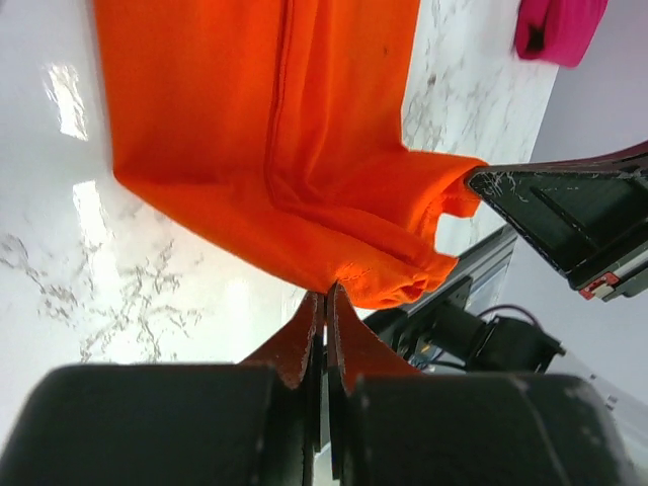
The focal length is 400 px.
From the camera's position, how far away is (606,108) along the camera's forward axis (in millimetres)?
590

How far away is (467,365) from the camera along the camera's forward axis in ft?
1.629

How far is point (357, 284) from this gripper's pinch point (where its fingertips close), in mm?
25

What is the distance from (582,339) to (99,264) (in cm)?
80.1

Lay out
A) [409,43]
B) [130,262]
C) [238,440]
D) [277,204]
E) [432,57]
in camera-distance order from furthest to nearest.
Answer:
[432,57], [409,43], [277,204], [130,262], [238,440]

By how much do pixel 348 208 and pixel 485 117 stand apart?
11.57 inches

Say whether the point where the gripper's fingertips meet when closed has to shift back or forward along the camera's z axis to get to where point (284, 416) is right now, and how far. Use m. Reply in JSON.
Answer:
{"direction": "back", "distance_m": 0.105}

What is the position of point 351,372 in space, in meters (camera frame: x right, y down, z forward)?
(0.004, 0.023, 0.072)

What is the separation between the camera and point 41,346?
0.177 meters

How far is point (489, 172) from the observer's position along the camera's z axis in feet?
0.766

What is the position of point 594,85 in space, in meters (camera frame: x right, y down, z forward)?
(0.399, -0.240, 0.590)

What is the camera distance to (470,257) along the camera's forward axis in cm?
58.9

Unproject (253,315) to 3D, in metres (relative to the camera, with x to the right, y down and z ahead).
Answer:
(-0.053, 0.049, 0.277)

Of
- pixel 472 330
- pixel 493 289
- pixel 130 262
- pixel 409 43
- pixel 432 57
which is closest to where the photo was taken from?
pixel 130 262

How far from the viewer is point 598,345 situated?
70.3cm

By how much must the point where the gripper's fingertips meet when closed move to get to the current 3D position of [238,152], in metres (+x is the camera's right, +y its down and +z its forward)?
(-0.047, -0.068, 0.061)

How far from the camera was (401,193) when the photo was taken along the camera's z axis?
23.7 centimetres

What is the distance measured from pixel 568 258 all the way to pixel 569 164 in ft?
0.179

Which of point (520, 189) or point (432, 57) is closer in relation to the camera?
point (520, 189)

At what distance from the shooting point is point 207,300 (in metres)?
0.240

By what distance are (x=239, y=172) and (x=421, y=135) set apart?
20.0 cm

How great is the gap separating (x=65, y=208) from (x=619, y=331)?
31.89 inches

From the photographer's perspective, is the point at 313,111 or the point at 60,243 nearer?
the point at 60,243

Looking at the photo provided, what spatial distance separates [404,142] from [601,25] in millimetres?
458

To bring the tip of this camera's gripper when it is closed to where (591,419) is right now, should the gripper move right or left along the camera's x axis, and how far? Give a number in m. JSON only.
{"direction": "right", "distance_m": 0.022}

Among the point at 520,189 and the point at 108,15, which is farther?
the point at 520,189

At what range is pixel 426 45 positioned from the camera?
1.006 ft
